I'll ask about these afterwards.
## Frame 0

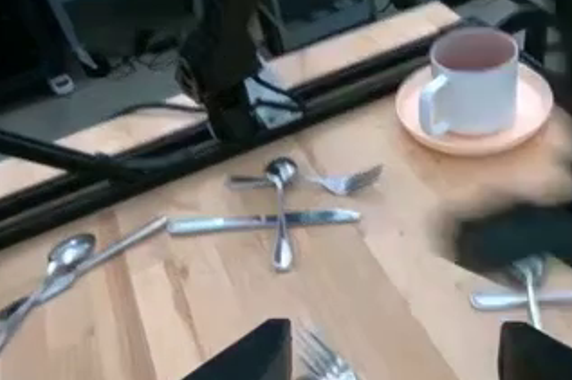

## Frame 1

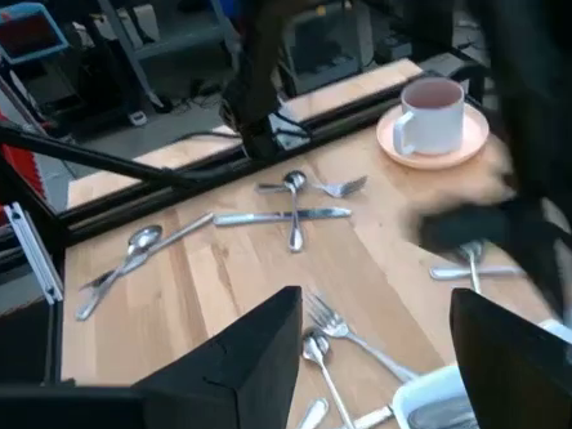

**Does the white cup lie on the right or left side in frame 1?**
right

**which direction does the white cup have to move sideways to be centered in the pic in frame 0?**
left

